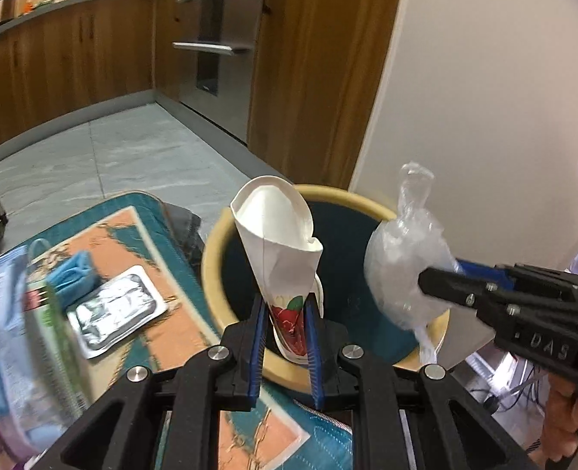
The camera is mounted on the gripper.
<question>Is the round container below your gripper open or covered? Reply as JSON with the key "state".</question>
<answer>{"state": "open"}</answer>
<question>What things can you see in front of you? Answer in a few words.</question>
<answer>Crumpled white item, round container, plastic bag, wrappers, patterned cloth, wooden cabinets</answer>
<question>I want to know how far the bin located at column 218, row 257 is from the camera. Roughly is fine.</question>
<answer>238 mm</answer>
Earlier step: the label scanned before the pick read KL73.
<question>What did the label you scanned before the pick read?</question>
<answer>The label read KL73.</answer>
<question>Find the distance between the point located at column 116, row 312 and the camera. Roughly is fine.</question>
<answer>195 mm</answer>
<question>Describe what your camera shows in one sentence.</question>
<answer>A dark two-fingered gripper holds a crumpled white item over a round container with a yellowish rim, while a hand in a dark sleeve or glove is near a translucent plastic bag on the right.</answer>
